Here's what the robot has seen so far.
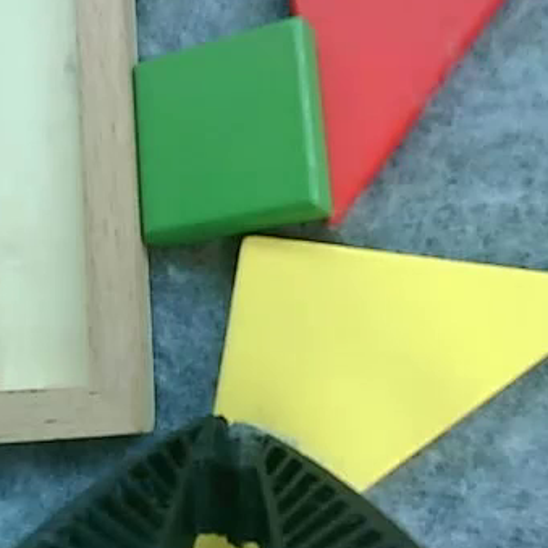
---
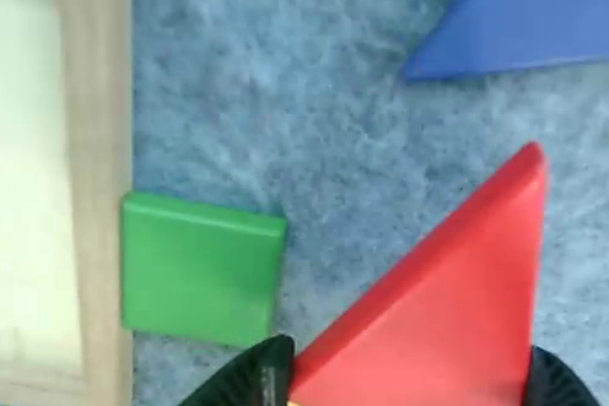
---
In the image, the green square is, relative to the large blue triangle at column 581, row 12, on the left.
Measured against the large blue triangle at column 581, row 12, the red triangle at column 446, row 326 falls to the left in the image.
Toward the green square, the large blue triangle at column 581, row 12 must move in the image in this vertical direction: down.
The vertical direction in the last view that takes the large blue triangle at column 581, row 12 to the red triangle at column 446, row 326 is down.
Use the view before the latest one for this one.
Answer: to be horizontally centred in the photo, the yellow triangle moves left.
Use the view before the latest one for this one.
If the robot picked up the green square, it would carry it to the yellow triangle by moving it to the right in the frame.
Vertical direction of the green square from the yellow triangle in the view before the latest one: up
